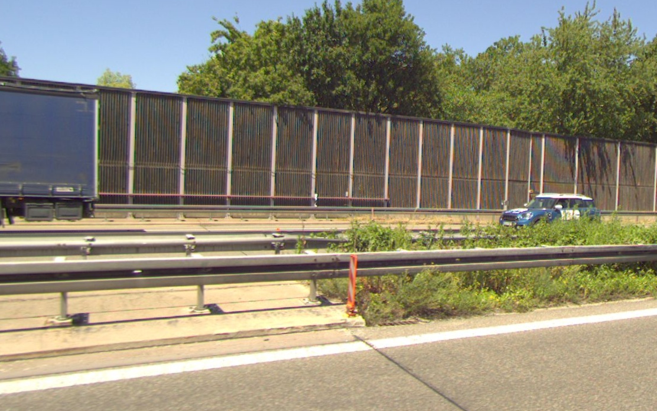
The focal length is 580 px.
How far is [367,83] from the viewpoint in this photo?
2924 cm

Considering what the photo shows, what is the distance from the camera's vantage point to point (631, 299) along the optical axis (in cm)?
808

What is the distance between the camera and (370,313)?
272 inches

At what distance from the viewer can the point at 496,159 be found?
32.9 metres

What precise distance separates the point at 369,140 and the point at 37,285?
2465cm

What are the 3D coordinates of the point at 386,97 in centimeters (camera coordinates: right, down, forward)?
(311, -548, 3053)

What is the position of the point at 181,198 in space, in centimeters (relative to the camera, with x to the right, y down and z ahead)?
(-628, -31, 2666)

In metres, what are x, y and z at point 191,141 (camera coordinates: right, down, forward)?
(-5.87, -2.70, 26.71)

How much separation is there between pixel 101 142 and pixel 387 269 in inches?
518

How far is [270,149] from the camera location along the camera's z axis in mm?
27972

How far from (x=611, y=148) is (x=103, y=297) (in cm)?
3774

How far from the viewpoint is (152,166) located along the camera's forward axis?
18.5 m

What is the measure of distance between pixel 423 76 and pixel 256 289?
2754 cm

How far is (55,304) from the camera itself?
21.0ft

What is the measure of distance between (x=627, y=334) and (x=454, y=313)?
220cm

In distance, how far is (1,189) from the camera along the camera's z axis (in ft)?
56.2

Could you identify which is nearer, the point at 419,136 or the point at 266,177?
the point at 266,177

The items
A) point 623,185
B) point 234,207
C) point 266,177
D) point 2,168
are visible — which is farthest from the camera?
point 623,185

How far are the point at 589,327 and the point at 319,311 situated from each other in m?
3.13

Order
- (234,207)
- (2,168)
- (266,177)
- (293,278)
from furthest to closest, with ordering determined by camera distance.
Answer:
(266,177)
(234,207)
(2,168)
(293,278)

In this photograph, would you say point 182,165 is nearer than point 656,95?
Yes

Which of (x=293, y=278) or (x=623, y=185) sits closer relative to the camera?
(x=293, y=278)

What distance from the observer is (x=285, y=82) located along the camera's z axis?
28.5 m
